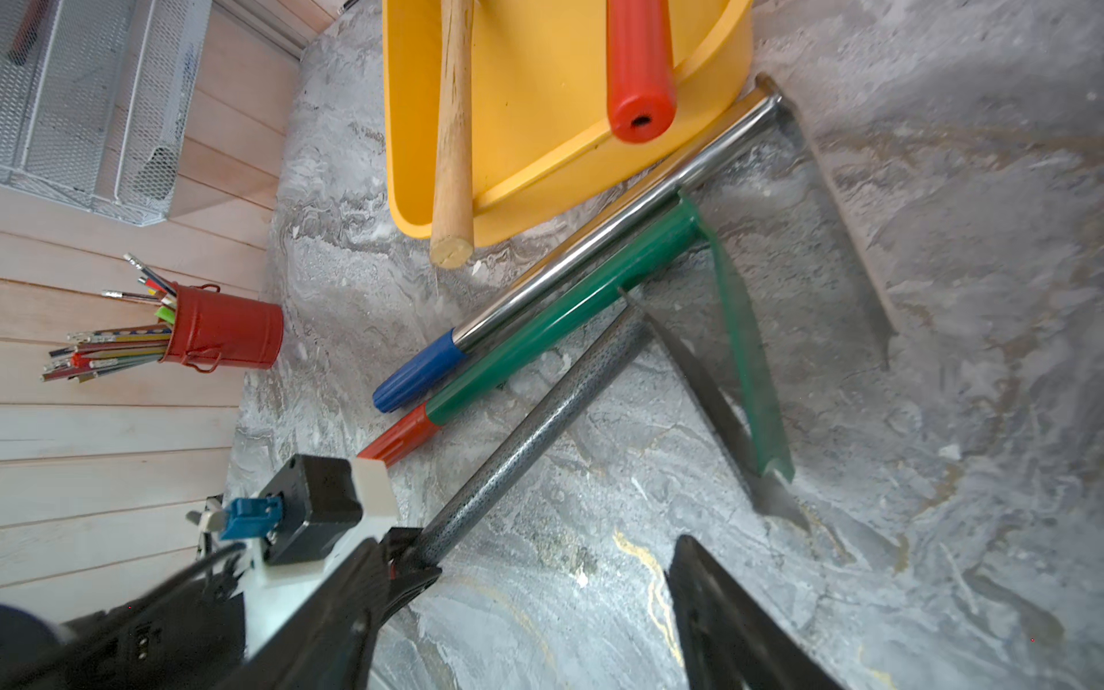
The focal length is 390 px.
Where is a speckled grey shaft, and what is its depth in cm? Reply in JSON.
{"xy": [623, 338], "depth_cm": 22.0}
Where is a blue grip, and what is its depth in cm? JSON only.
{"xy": [443, 355], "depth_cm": 30.9}
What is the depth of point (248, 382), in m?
0.604
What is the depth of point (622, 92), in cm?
14.3
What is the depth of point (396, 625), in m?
0.335
